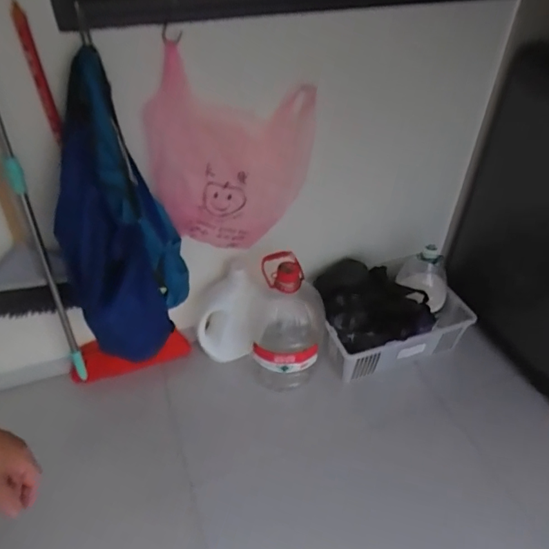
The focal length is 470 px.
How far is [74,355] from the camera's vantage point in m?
1.345

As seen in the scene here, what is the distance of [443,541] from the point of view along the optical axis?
133.9cm

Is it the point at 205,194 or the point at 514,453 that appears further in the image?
the point at 514,453

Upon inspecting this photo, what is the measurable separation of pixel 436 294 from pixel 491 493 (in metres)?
0.609

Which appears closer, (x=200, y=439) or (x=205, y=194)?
(x=205, y=194)

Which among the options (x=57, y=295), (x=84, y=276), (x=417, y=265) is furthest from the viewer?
(x=417, y=265)

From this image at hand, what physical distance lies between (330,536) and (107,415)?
0.808 m

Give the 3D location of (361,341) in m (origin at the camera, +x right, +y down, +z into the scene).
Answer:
(0.264, 0.205, 1.436)

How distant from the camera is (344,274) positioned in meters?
1.589

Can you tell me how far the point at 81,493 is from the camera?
1.506m

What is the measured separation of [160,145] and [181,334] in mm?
686

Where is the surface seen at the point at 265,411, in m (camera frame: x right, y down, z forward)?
(-0.028, 0.439, 1.511)

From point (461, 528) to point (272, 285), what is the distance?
0.886m

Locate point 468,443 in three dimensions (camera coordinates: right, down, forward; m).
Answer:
(0.597, 0.519, 1.452)

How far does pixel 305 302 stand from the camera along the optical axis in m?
1.379

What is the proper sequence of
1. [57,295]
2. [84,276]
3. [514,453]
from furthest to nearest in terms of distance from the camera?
[514,453] > [57,295] > [84,276]

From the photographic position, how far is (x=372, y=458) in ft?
4.861

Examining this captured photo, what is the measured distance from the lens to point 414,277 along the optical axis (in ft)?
5.341

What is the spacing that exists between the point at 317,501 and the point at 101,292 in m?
0.910

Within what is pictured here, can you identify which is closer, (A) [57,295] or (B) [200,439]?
(A) [57,295]

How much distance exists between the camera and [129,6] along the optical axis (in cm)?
123.3

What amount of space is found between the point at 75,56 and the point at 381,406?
128.7 centimetres

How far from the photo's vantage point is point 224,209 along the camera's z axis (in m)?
1.179
